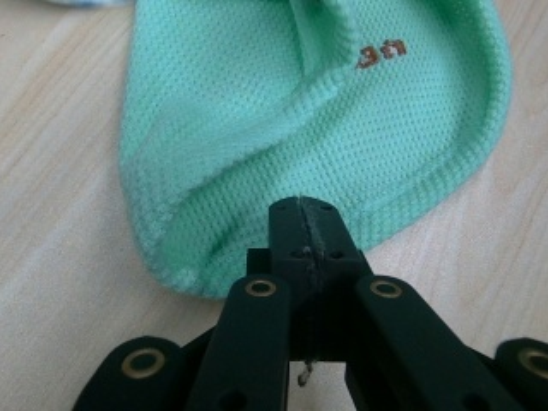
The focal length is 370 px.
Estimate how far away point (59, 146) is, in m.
0.114
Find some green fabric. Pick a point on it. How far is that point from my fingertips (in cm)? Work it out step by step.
Where the fingertips would meet: at (299, 230), depth: about 11.4 cm
Green fabric: at (262, 124), depth: about 10.3 cm
Forward = object depth - fingertip depth = 10.3 - 11.4 = -1.1 cm
Right of the fingertips: about -1.1 cm
Down from the fingertips: about -3.0 cm
Total distance = sqrt(forward^2 + right^2 + down^2) = sqrt((-1.1)^2 + (-1.1)^2 + (-3.0)^2) = 3.4 cm
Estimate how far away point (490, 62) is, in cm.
13.7
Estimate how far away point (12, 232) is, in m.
0.106
